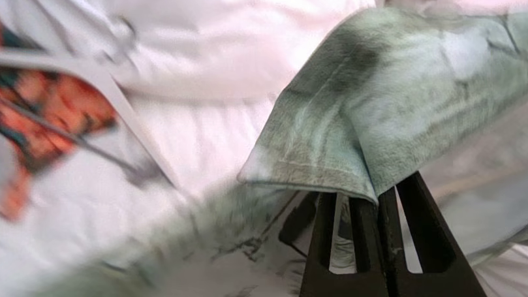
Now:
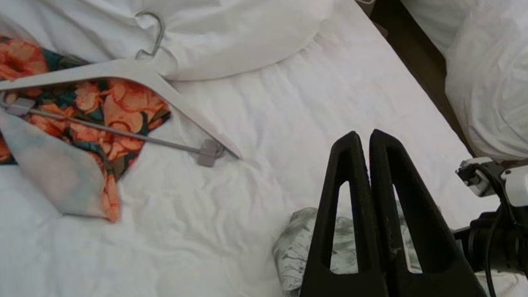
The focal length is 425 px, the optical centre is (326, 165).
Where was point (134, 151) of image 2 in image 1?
[62, 152]
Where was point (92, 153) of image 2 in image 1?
[13, 143]
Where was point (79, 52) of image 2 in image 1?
[38, 37]
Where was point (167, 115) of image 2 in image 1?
[111, 123]
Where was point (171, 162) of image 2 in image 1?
[99, 173]
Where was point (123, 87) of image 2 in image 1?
[73, 83]
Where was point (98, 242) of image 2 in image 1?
out of view
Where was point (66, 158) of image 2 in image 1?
out of view
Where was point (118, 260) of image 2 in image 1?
out of view
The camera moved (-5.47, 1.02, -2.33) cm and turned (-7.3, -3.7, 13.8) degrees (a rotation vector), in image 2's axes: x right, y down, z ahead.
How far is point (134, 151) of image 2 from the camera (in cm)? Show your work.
Same point in image 1: (62, 152)
Lens distortion: small
With the camera's turn undone = (62, 152) rotated by (7.3, 3.7, -13.8) degrees = (96, 158)
Shift in x = 96 - 134 = -38 px
Pixels from centre = 96 - 326 = -230 px
Depth = (focal length · move right - pixels from centre · move ahead) / shift = (425 · (-5.47) - (-230) · (-2.33)) / (-38) = (-2324.75 - 535.9) / (-38) = -2860.65 / (-38) = 75.3 cm
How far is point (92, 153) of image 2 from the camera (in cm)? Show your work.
Same point in image 1: (13, 143)
Lens distortion: small
With the camera's turn undone = (13, 143) rotated by (7.3, 3.7, -13.8) degrees = (50, 160)
Shift in x = 50 - 92 = -42 px
Pixels from centre = 50 - 326 = -276 px
Depth = (focal length · move right - pixels from centre · move ahead) / shift = (425 · (-5.47) - (-276) · (-2.33)) / (-42) = (-2324.75 - 643.08) / (-42) = -2967.83 / (-42) = 70.7 cm
